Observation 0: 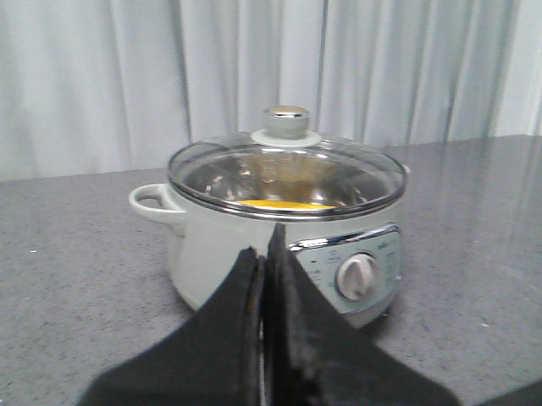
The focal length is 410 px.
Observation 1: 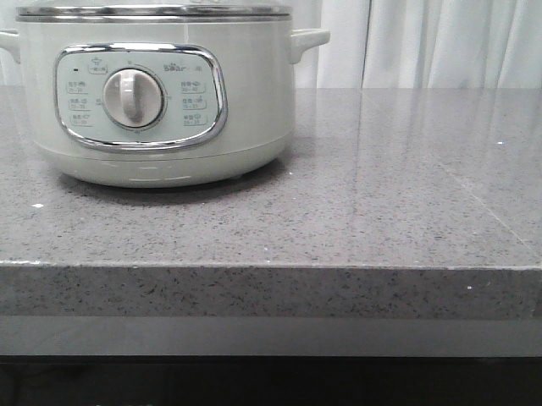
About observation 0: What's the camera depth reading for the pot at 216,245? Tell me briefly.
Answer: Maybe 13.5 inches.
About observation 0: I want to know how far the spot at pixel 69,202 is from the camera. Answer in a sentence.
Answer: The spot at pixel 69,202 sits about 26.1 inches away.
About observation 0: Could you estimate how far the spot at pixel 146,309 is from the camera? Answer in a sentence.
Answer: It's about 16.6 inches away.
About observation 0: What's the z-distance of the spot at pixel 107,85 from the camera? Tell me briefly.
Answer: Roughly 28.8 inches.
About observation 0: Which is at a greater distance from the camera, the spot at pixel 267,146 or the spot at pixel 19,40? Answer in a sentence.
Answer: It would be the spot at pixel 19,40.
